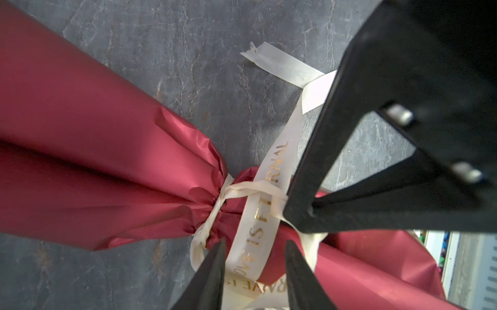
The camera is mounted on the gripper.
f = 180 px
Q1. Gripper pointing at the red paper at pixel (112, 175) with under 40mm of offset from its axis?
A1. No.

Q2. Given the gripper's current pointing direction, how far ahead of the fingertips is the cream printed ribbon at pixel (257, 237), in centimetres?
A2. 1.7

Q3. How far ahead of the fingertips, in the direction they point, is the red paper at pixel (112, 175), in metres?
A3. 0.029

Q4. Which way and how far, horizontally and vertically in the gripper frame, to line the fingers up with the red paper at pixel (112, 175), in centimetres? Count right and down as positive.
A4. [-8.4, -2.8]

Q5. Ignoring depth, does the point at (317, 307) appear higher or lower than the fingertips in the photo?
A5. Lower.

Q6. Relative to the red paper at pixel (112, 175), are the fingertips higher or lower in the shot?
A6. Lower.

